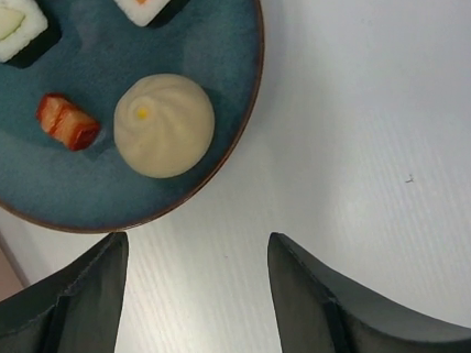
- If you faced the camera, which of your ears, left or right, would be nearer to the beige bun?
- right
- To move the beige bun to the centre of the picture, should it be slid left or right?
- right
